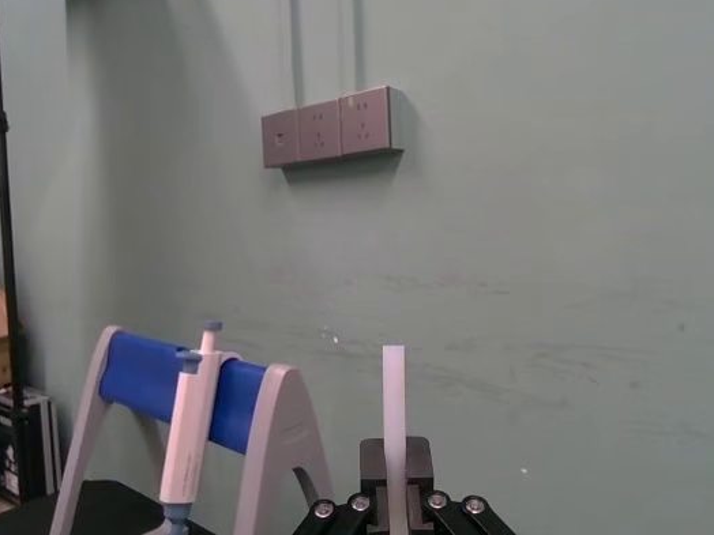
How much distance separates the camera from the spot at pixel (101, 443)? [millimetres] 1477 millimetres, roughly.
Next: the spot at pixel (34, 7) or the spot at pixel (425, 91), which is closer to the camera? The spot at pixel (425, 91) is closest.
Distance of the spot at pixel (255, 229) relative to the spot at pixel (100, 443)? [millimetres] It's about 910 millimetres.
